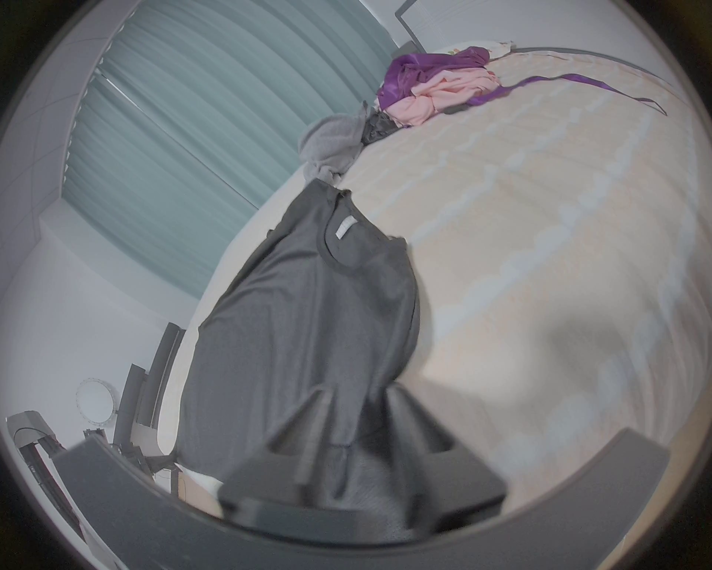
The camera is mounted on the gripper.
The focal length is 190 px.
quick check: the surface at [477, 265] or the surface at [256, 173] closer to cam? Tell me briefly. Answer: Going with the surface at [477, 265].
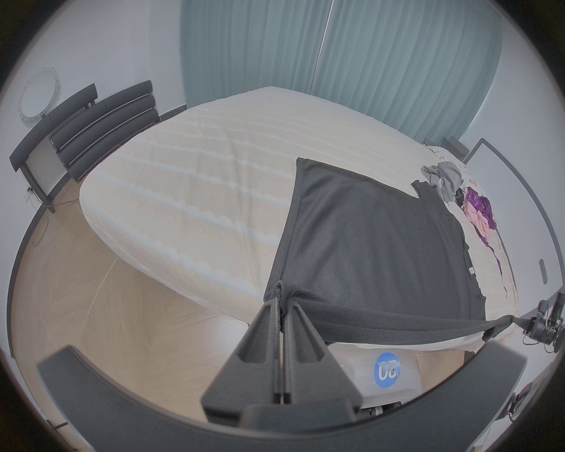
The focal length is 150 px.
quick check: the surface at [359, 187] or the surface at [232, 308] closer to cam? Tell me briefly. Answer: Going with the surface at [232, 308].
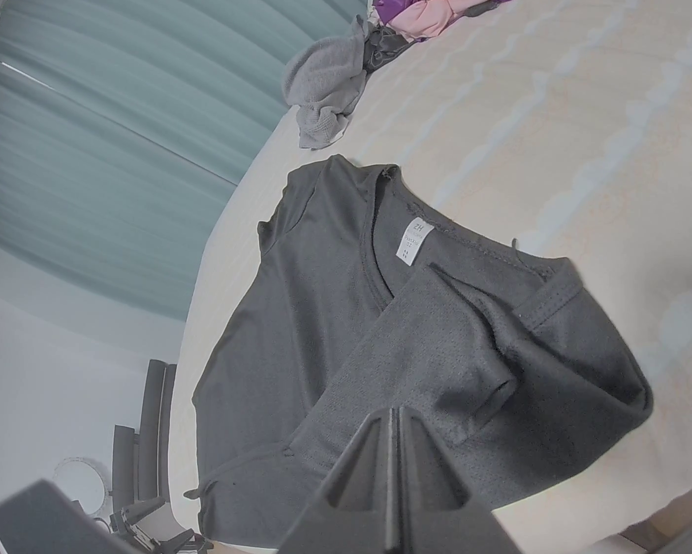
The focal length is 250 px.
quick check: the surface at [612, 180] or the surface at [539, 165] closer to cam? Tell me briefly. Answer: Going with the surface at [612, 180].
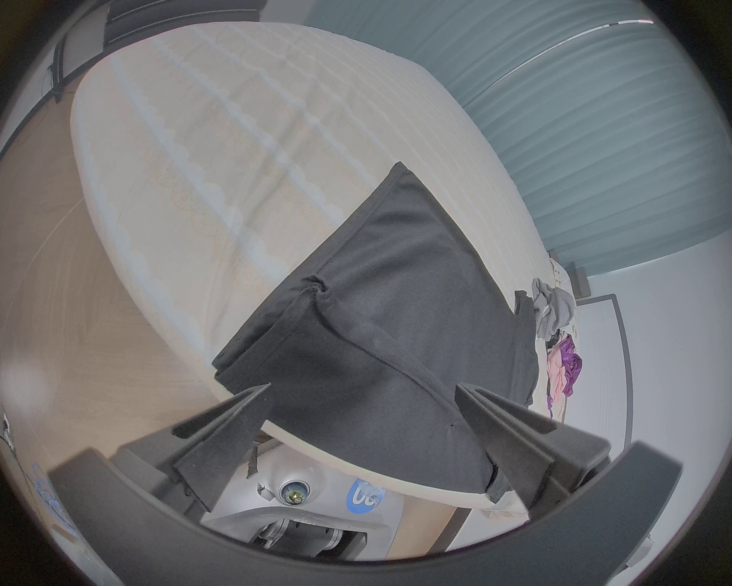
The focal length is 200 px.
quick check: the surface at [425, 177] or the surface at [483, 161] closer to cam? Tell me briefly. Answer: Going with the surface at [425, 177].
